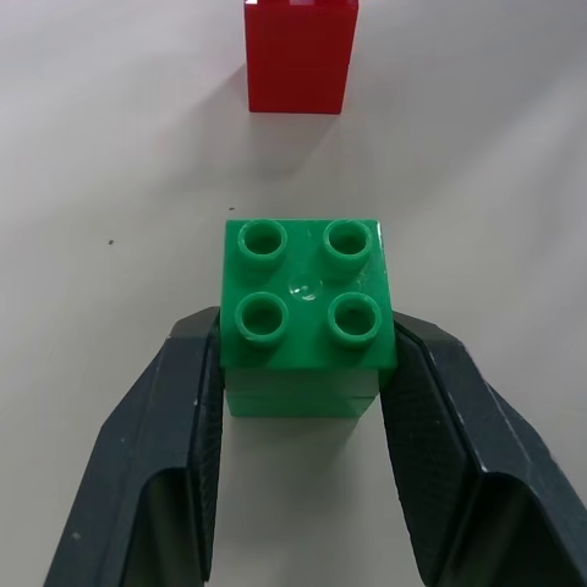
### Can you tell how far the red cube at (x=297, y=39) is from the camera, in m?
0.144 metres

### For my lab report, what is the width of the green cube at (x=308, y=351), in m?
0.030 metres

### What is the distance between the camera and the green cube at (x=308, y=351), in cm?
8.3 centimetres

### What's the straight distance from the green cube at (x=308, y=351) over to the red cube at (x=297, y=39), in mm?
107 millimetres

